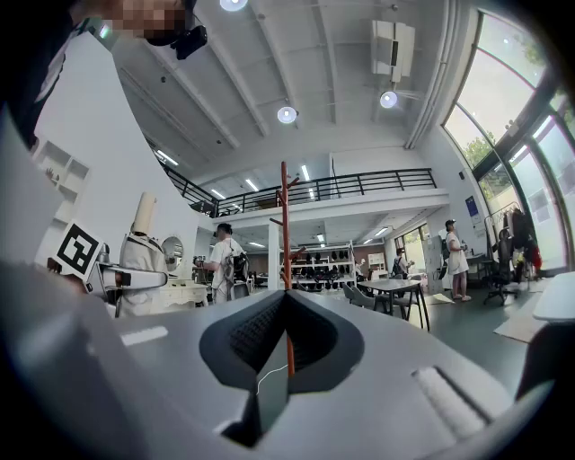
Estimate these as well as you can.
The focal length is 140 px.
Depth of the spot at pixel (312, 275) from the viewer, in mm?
3480 millimeters
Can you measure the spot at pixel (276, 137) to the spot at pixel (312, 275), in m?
4.840 meters
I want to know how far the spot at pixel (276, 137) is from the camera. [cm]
447.0 centimeters
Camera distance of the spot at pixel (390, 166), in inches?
139.5 inches
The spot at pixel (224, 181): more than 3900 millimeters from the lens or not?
Yes
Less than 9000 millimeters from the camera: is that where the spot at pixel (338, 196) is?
Yes
